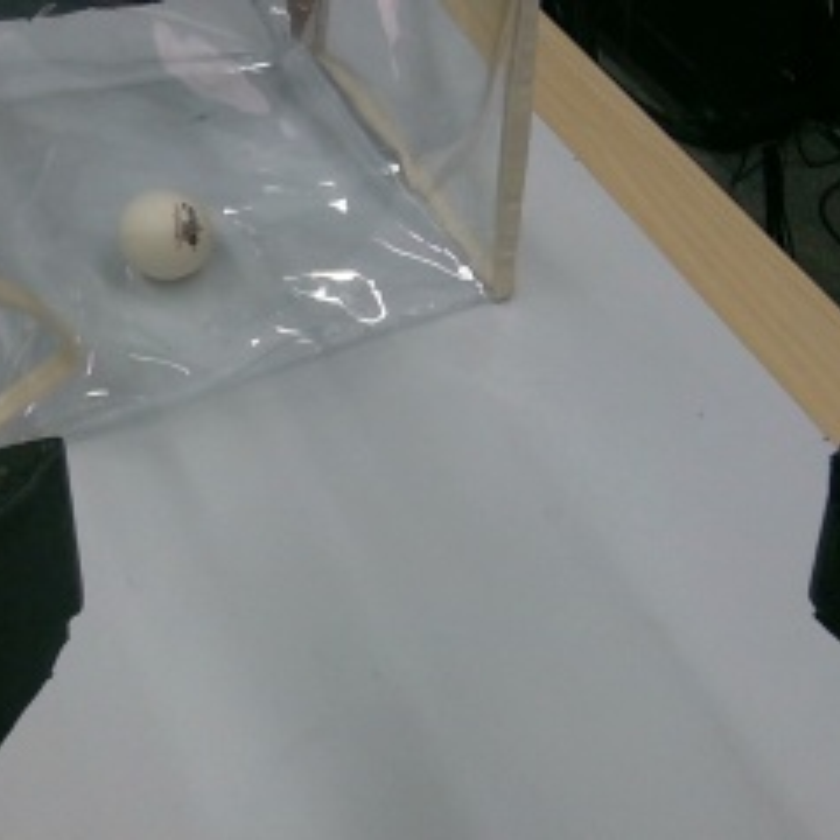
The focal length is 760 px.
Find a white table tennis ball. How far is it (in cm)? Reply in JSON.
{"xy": [166, 236], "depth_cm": 32.5}
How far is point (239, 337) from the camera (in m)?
0.326
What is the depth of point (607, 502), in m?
0.306
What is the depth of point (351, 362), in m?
0.327
